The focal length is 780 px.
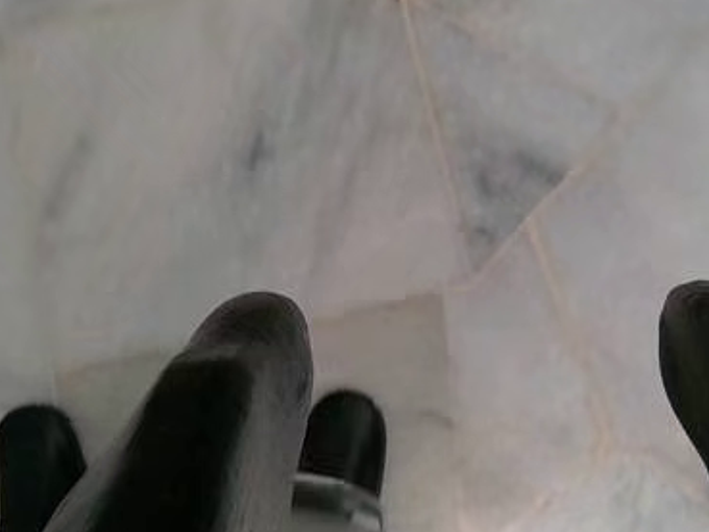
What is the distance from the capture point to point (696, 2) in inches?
27.17

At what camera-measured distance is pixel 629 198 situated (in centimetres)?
67.1

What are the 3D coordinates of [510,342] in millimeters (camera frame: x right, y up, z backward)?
(136, -67, -663)

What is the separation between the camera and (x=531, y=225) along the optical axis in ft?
2.21

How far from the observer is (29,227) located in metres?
0.73

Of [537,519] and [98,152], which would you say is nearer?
[537,519]

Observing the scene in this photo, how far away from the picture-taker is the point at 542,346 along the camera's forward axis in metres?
0.66

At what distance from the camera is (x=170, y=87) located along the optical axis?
72.8 cm

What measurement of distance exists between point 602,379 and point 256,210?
1.110ft

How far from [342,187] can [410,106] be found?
0.10 meters

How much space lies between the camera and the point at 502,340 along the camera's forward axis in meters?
0.66

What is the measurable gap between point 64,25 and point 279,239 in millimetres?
296

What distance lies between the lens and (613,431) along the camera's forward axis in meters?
0.65

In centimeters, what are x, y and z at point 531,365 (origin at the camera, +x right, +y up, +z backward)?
(15.3, -8.7, -65.9)

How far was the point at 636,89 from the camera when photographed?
0.68 meters

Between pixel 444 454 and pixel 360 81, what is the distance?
34.1cm

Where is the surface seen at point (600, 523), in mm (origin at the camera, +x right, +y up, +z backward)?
(208, -218, -640)

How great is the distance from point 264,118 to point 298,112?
1.27 inches

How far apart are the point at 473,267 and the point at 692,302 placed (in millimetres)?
585

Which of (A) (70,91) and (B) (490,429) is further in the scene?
(A) (70,91)
